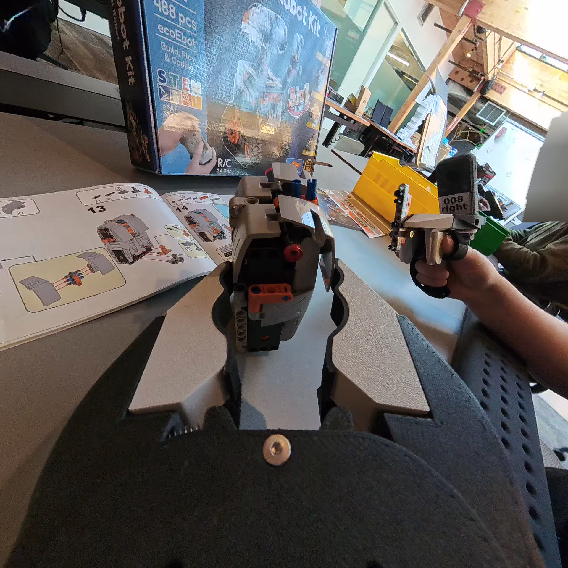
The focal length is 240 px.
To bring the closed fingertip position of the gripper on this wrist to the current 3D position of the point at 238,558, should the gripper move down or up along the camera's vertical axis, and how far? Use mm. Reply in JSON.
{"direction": "down", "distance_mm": 58}

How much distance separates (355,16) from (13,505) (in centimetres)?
701.8

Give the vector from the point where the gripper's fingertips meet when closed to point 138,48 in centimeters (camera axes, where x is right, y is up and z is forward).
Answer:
(-12.5, 19.0, 5.3)

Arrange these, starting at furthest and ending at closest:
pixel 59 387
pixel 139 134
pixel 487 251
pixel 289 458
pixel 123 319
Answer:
pixel 487 251, pixel 139 134, pixel 123 319, pixel 59 387, pixel 289 458

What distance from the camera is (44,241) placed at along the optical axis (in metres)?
0.171

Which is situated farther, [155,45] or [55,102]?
[55,102]

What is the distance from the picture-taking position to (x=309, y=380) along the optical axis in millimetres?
197

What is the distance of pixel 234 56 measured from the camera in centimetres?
26.9

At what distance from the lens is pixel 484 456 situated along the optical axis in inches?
2.06

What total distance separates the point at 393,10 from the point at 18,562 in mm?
7697

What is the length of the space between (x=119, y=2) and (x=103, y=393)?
0.312 metres

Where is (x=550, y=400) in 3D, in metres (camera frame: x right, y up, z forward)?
(2.113, -0.921, 1.891)

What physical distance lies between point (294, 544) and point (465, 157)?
0.421m

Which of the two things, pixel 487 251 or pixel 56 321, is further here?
pixel 487 251

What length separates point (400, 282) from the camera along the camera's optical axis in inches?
15.81

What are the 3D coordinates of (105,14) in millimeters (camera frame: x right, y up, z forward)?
(-791, 1193, 1054)

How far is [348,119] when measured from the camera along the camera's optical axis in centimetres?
286.9

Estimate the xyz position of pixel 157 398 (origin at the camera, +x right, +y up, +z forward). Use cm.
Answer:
(-3.4, -3.1, 6.4)

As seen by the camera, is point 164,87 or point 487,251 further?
point 487,251

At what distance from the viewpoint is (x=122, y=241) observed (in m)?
0.192

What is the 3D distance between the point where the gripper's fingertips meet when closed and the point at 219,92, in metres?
0.246

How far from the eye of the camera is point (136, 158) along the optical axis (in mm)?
266

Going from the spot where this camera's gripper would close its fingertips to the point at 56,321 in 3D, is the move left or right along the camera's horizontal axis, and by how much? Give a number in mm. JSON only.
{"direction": "left", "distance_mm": 136}

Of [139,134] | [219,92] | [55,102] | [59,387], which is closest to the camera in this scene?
[59,387]

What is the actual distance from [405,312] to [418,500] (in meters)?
0.333

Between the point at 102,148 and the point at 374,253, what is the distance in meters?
0.420

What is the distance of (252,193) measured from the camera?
4.99 inches
